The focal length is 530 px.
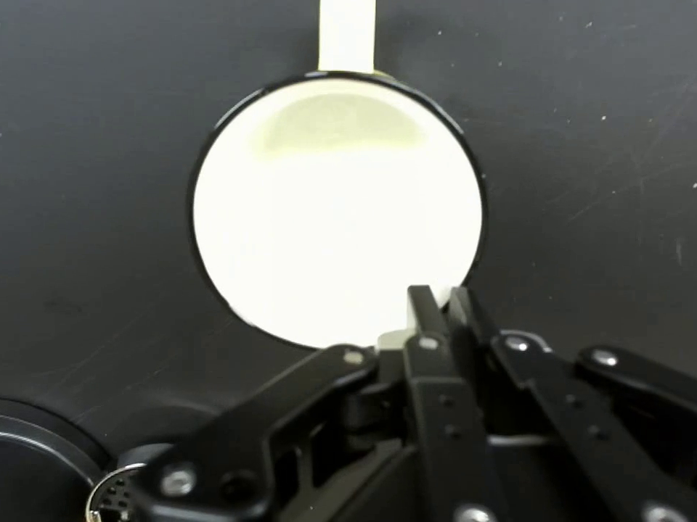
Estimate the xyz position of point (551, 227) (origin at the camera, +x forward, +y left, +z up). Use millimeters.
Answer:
(257, -98, 16)

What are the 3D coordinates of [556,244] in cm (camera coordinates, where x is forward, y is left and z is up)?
(26.0, -10.2, 0.8)

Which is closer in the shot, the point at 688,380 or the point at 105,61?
the point at 688,380

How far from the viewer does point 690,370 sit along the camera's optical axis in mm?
289

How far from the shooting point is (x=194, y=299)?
0.915 feet

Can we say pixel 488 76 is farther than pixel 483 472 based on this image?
Yes

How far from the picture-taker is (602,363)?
0.385 feet

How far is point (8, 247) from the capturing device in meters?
0.27

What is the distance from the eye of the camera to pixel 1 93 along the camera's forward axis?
9.35 inches

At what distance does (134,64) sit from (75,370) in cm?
17.4

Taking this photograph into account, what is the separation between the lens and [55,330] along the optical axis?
0.29 m

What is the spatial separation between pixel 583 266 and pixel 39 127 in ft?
0.87

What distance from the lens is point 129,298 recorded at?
28.0cm

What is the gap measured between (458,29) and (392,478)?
0.19 metres

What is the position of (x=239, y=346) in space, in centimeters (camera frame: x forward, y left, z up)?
(29.1, 6.0, -4.7)

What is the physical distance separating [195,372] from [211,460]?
22.2 cm

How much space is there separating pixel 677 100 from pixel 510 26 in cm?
8.1

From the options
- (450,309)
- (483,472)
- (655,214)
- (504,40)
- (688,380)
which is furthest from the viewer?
(655,214)

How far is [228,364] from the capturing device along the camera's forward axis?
29.6 centimetres

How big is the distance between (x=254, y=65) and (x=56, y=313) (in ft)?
0.56

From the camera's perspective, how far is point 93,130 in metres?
0.24

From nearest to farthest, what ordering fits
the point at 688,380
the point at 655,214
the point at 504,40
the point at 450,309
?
the point at 688,380
the point at 450,309
the point at 504,40
the point at 655,214

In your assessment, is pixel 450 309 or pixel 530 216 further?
pixel 530 216
